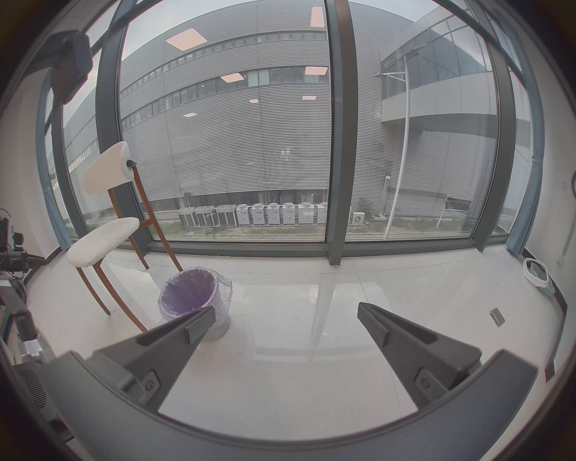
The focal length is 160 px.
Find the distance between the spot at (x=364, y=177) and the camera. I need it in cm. 77 centimetres
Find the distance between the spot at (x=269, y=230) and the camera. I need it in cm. 97 centimetres
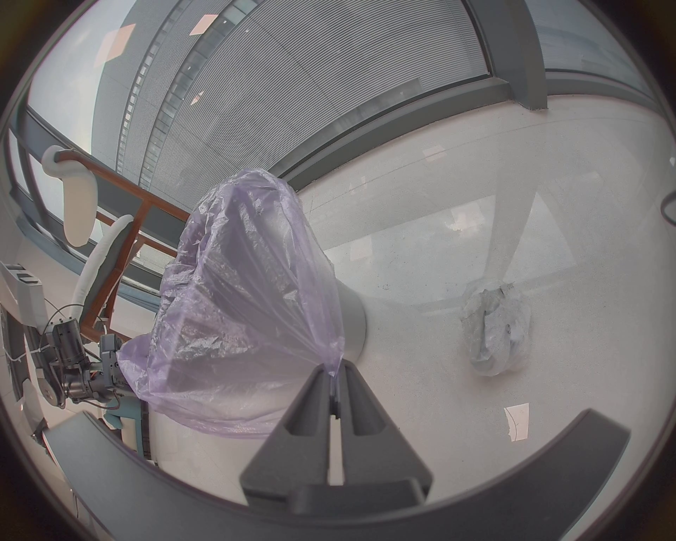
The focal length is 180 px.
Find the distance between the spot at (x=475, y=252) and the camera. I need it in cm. 21 centimetres
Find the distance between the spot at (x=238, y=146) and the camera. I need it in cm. 51 centimetres
